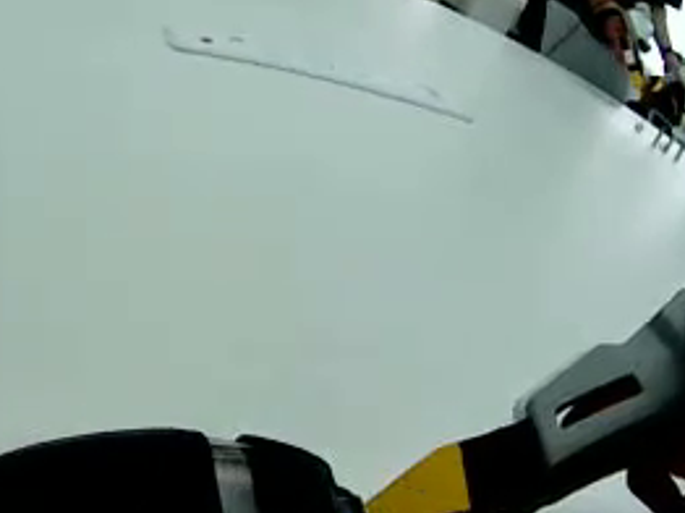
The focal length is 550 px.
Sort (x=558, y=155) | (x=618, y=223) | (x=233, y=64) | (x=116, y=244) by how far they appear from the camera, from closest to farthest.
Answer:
(x=116, y=244) → (x=233, y=64) → (x=618, y=223) → (x=558, y=155)

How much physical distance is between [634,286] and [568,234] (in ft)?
0.278

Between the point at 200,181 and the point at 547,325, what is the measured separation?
0.743 ft

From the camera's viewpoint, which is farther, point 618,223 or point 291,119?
point 618,223

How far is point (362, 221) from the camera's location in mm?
319

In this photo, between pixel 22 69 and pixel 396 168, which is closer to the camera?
pixel 22 69

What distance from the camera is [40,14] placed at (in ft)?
1.238

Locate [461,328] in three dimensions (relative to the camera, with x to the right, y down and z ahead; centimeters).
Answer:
(6.4, 3.6, 28.7)

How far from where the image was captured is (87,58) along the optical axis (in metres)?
0.340

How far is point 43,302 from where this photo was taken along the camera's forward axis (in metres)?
0.185

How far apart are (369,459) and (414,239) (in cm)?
15.8

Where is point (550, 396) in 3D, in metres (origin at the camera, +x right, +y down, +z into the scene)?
(0.064, 0.038, 0.153)

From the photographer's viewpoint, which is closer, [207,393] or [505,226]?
[207,393]

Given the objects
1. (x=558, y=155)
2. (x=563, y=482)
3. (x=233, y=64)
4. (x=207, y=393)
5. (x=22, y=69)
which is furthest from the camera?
(x=558, y=155)

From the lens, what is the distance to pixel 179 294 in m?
0.219

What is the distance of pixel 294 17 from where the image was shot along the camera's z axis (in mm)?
600

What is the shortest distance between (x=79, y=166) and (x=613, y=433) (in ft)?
0.836

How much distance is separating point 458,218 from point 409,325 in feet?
0.442

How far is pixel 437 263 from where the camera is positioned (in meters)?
0.323

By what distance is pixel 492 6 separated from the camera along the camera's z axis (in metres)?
5.269

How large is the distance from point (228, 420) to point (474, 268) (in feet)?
0.661

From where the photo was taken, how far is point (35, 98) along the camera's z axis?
0.282 metres

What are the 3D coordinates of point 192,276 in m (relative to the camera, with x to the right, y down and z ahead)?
(-0.064, 0.008, 0.229)
